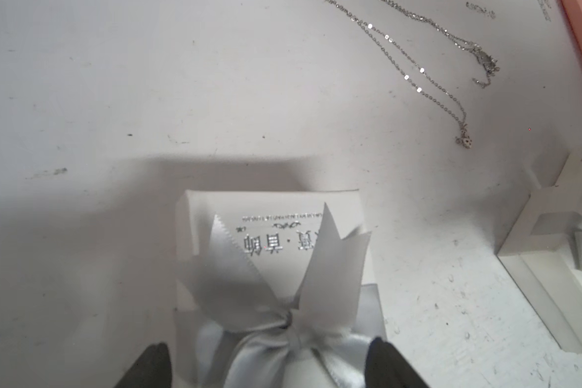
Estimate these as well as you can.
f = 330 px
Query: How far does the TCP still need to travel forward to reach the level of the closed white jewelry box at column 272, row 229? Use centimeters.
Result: 3.6
